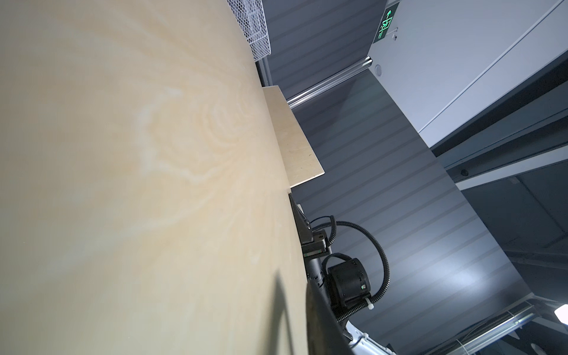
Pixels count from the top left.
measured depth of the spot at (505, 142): 78 inches
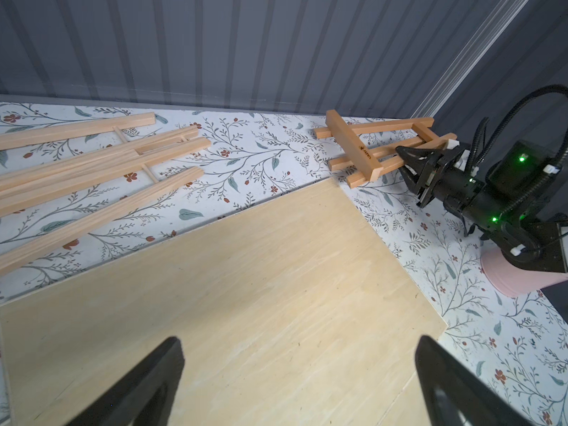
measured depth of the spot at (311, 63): 20 inches
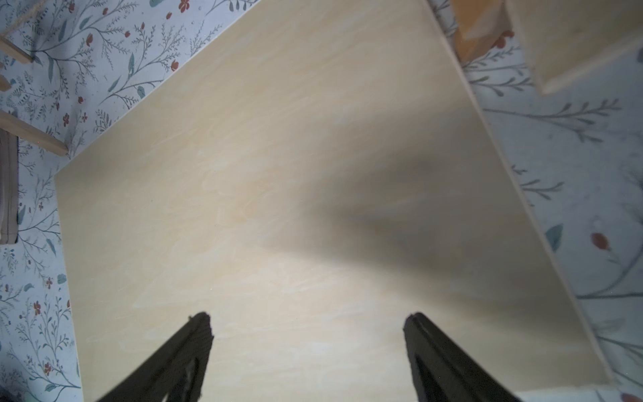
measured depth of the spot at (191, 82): 9 inches
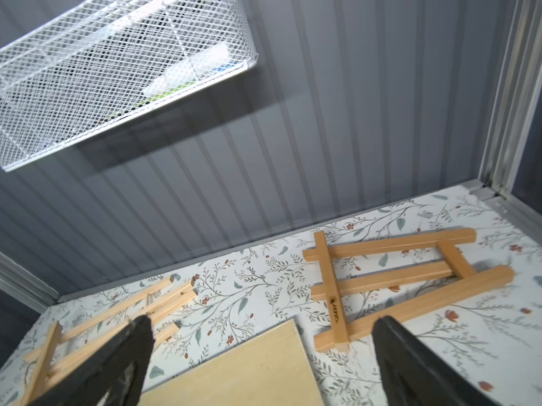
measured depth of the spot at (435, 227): 17 inches
